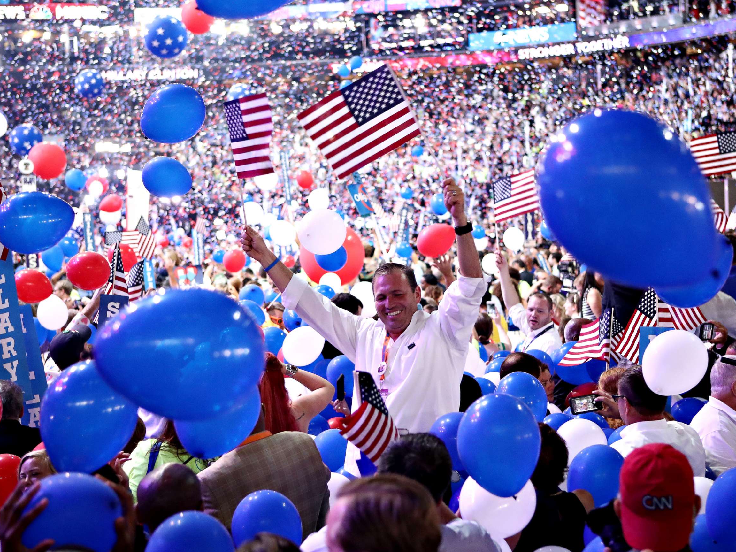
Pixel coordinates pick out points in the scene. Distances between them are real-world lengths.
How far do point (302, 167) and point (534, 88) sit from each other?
921 centimetres

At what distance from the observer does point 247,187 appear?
2542 centimetres

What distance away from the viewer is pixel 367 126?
16.9 ft

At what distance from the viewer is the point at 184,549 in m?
2.02

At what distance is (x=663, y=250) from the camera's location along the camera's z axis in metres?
2.13

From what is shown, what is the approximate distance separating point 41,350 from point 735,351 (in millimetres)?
4547

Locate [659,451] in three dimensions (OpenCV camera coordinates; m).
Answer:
(0.74, 0.44, 2.03)

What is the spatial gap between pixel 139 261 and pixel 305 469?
12.6 ft

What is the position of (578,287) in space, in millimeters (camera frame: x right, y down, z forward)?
(1806, 95, 6875)

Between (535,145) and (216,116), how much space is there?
12.4 m

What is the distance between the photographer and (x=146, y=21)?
2868cm

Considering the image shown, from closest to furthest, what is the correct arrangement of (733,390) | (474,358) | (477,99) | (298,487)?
(298,487)
(733,390)
(474,358)
(477,99)

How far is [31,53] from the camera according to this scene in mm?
29496

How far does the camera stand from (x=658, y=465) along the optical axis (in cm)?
199

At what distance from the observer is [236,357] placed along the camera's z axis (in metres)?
2.20

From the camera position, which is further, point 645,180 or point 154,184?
point 154,184

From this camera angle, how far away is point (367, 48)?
32.7 meters

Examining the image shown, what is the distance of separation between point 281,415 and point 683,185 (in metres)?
2.03

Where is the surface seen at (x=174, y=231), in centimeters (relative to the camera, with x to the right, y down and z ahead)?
(-516, -118, 2120)

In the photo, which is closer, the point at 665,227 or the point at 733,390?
the point at 665,227

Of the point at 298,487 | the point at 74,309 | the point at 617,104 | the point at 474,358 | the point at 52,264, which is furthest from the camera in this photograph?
the point at 617,104

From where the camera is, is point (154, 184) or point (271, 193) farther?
point (271, 193)

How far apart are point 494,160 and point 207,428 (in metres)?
24.9
